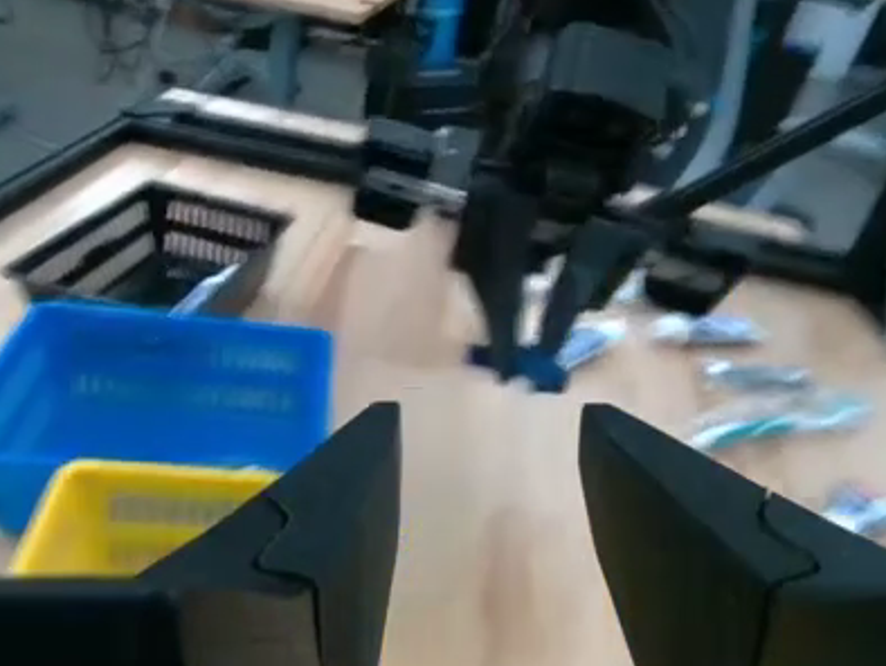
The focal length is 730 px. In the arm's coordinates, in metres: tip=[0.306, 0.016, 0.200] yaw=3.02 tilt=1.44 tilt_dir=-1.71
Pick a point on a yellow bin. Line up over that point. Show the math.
Yellow bin: pixel (120, 511)
Going straight down, the gripper lands: below the image
Gap right in the image ≈ -0.108 m
Gap up in the image ≈ 0.132 m
Image right, in the arm's axes = (cos(yaw), sin(yaw)) = (cos(3.02), sin(3.02)) = (-0.993, 0.121)
Image up, in the arm's axes = (-sin(yaw), cos(yaw)) = (-0.121, -0.993)
Move = gap right × image right + gap up × image up = -0.108 × (-0.993, 0.121) + 0.132 × (-0.121, -0.993) = (0.091, -0.144) m
Target = tip + move = (0.306, 0.016) + (0.091, -0.144) = (0.397, -0.128) m
Distance to move = √(0.091² + (-0.144)²) = 0.170 m
Lined up before moving (within 0.02 m)? 0.170 ≥ 0.02, so no
